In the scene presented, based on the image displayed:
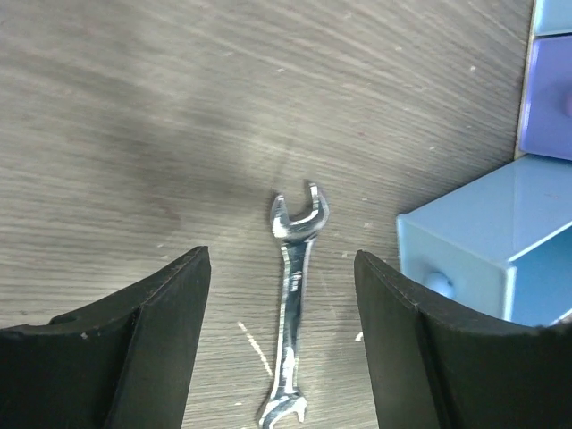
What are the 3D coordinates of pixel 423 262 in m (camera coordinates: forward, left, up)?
(0.216, -0.085, -0.029)

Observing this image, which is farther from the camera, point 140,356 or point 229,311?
point 229,311

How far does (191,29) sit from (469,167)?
7.74 inches

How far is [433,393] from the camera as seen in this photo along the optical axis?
0.07 metres

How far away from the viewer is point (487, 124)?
233mm

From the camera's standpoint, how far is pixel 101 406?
0.219 ft

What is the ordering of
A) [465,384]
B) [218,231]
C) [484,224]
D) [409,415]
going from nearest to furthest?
[465,384] → [409,415] → [218,231] → [484,224]

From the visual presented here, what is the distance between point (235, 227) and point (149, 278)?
72 mm

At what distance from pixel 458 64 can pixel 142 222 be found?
196mm

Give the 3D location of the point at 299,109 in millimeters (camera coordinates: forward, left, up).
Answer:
(169, -7, 51)

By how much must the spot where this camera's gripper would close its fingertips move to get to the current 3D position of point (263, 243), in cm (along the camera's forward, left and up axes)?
(3.5, 1.0, 0.2)

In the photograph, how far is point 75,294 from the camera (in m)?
0.15

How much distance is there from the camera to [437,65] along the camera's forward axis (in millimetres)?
198

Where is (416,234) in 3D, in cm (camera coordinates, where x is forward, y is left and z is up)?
(21.1, -7.9, -1.1)

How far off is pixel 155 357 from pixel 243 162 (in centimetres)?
10.0

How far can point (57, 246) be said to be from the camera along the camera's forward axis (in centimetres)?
14.1

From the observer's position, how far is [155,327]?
0.09 meters

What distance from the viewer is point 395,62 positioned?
18.4 centimetres

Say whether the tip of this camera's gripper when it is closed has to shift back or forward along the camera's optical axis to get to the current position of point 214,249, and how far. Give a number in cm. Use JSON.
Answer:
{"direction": "forward", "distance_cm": 2.4}

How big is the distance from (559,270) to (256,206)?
21.9cm

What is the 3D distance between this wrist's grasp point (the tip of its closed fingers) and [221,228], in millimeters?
38

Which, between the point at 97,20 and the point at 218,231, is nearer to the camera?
the point at 97,20

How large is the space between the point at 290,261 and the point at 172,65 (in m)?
0.11

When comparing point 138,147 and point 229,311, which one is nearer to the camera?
point 138,147

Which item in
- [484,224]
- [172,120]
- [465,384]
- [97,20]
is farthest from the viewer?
[484,224]

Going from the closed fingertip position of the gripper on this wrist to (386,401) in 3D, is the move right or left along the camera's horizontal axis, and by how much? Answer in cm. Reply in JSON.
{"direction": "right", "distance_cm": 3.2}

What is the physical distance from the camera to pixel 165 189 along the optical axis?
15.3 cm
